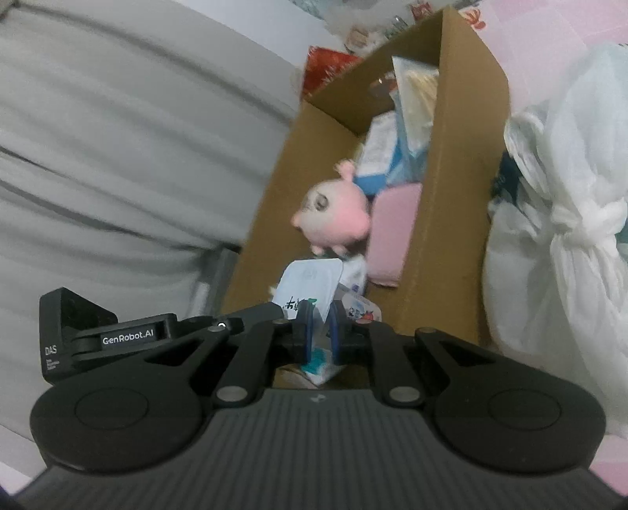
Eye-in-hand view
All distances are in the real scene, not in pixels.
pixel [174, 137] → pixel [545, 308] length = 146.8 centimetres
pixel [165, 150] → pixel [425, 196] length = 135.0 centimetres
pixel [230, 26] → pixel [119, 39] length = 64.3 centimetres
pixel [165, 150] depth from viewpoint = 119.4 centimetres
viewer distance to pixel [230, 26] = 112.2 centimetres
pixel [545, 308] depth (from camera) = 11.2 centimetres
